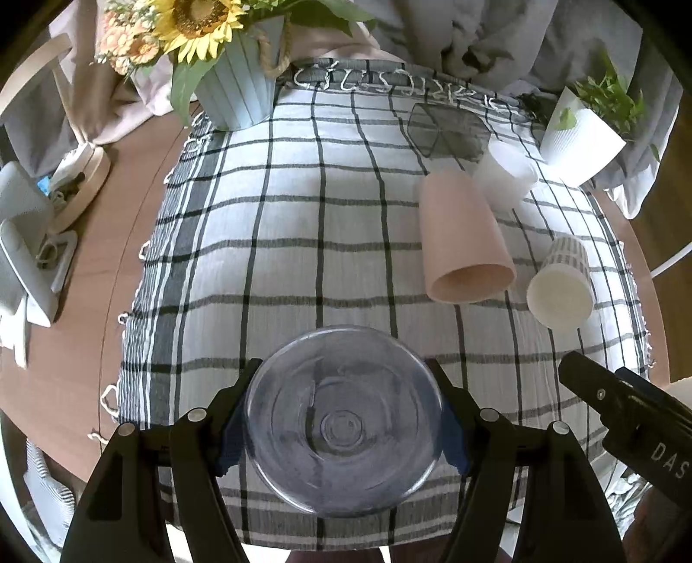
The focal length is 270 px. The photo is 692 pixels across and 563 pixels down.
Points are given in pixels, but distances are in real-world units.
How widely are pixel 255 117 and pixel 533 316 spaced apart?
0.416 metres

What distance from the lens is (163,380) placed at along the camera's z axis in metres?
0.179

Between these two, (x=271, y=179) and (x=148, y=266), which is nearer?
(x=148, y=266)

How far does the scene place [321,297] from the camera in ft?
0.701

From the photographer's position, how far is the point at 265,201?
246 mm

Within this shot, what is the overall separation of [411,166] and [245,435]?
30.4cm

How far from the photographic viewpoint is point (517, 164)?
215mm

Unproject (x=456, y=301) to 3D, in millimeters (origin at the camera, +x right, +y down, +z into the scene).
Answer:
(98, 7, 215)

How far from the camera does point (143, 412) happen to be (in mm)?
165

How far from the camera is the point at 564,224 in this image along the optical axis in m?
0.272

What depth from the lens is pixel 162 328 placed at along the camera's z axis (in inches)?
7.65

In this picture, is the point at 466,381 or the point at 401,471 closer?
the point at 401,471

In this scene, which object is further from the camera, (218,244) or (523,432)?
(218,244)

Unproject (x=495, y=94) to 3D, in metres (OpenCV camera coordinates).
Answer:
(0.292, -0.381, 0.337)

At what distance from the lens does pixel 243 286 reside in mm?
213

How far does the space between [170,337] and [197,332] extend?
29mm

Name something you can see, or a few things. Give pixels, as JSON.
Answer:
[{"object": "clear cup", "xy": [343, 422]}]

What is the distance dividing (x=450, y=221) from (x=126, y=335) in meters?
0.301
